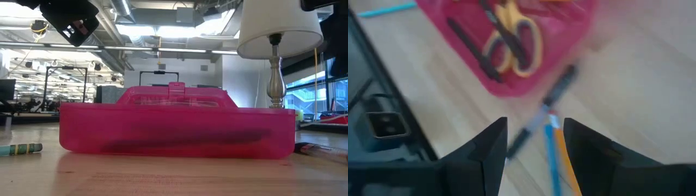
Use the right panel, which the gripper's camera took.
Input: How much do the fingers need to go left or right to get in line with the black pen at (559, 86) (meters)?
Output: right 0.030 meters
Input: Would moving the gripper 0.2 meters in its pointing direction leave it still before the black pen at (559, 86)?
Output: no
